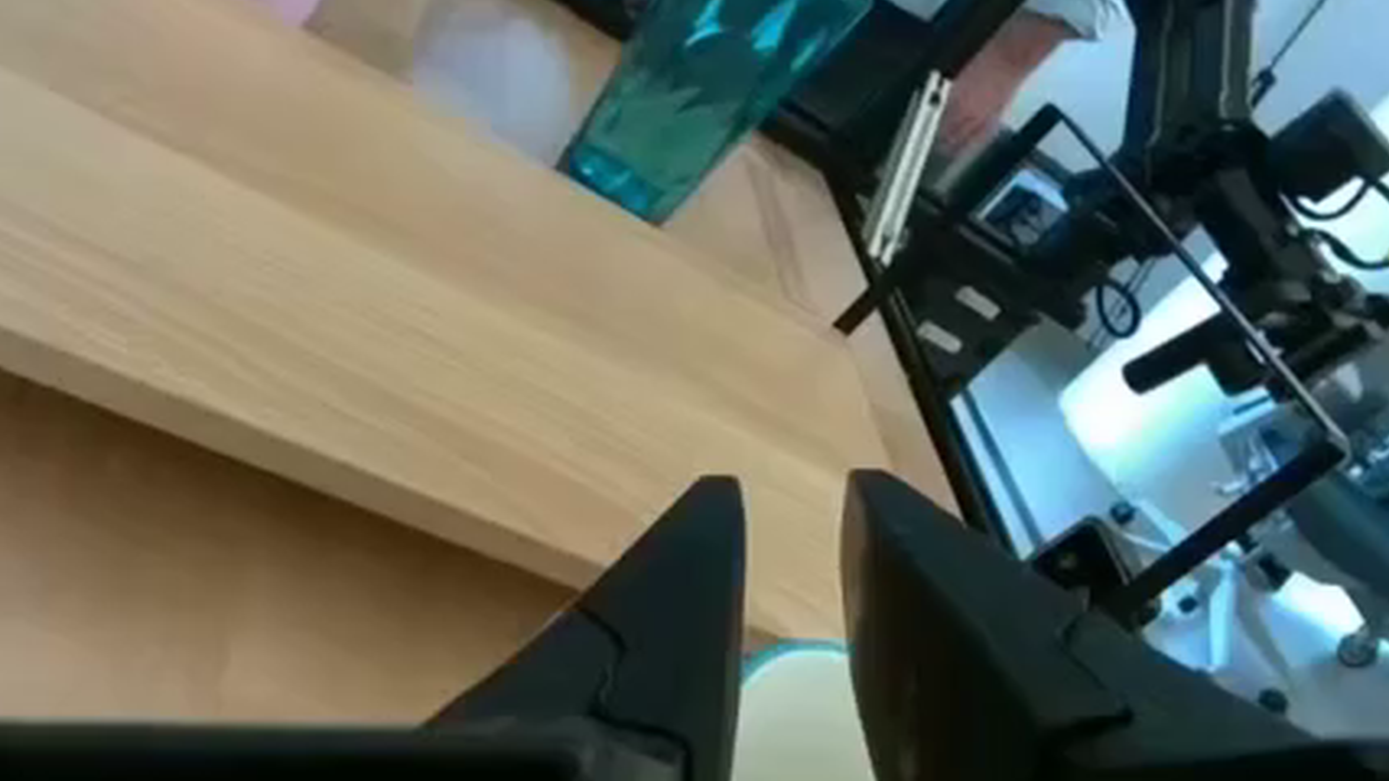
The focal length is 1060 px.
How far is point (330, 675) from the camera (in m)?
0.245
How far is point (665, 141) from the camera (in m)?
0.512
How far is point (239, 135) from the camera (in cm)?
30.1
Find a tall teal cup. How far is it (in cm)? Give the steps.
Location: (756, 8)
Opposite edges: (643, 19), (782, 98)
Size in the image = sqrt((782 - 643)**2 + (98 - 19)**2) = 160 px
True size ~ 7.5 cm
Depth = focal length * true size / size in the image = 1060 * 7.5 / 160 = 49.7 cm
